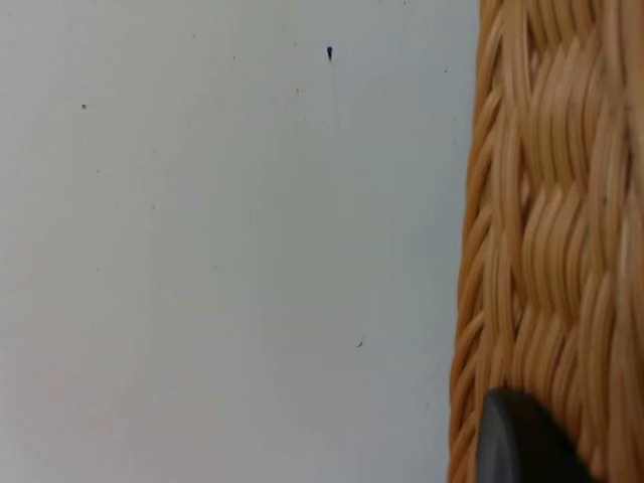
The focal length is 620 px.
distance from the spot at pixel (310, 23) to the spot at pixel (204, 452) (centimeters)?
17.8
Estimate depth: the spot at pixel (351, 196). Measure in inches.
10.5
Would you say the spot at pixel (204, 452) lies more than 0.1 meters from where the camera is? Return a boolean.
True
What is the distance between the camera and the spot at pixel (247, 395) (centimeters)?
24.8
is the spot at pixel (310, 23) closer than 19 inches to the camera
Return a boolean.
True
